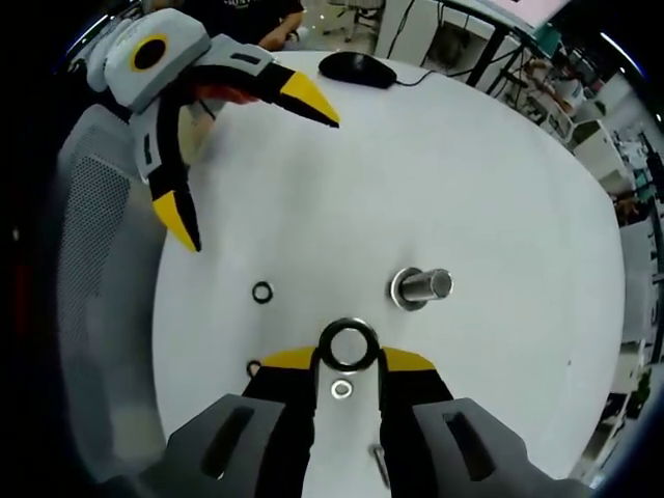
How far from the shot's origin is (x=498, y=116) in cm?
25.3

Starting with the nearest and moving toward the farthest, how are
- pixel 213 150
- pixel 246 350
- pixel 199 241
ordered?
pixel 199 241 → pixel 246 350 → pixel 213 150

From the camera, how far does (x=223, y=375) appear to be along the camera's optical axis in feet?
0.518

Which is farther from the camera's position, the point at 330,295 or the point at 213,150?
the point at 213,150

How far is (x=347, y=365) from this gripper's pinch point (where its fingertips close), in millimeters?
7

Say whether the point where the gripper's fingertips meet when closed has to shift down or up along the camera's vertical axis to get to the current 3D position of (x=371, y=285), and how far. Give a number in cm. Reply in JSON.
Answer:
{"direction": "up", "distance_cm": 3.5}

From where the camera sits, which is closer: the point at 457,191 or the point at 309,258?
the point at 309,258

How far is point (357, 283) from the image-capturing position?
0.183 m

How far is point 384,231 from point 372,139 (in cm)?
10.7

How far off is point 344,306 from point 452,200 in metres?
0.154

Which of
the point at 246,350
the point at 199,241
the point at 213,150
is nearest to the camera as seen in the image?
the point at 199,241

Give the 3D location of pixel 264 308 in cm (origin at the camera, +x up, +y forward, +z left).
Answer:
(-4.6, 17.4, 6.4)

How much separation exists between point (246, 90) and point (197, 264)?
0.514 ft

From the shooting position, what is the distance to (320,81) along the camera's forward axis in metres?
0.235

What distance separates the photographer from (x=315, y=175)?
0.202 m

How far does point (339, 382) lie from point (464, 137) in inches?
12.53

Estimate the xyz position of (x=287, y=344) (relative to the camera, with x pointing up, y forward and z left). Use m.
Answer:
(-0.076, 0.169, 0.043)

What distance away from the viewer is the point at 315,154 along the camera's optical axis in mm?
207

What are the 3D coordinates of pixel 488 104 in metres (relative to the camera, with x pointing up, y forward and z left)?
(0.270, 0.259, -0.267)

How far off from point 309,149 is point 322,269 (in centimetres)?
12.4

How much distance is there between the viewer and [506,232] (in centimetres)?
20.4

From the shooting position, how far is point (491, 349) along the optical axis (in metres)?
0.175

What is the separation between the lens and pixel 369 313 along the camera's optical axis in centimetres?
17.8

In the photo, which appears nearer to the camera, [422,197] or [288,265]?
[288,265]

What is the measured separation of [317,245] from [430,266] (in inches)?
4.05

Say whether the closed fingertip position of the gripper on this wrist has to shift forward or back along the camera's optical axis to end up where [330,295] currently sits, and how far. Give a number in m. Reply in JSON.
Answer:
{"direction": "forward", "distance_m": 0.054}

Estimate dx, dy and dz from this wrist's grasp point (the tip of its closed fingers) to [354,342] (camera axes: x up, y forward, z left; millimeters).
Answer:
(-12, 47, -8)
